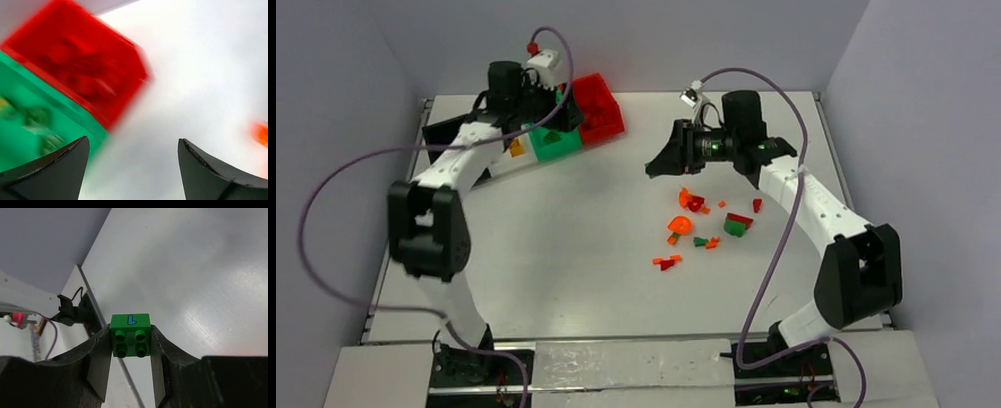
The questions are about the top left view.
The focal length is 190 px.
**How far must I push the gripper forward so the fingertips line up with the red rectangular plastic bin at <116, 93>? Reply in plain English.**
Around 148 millimeters forward.

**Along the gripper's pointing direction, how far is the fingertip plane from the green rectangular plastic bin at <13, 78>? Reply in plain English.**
139 millimeters along the approach axis.

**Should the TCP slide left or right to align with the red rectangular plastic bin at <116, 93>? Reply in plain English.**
left

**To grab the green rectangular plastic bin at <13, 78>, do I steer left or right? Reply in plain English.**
Left, judging by the image.

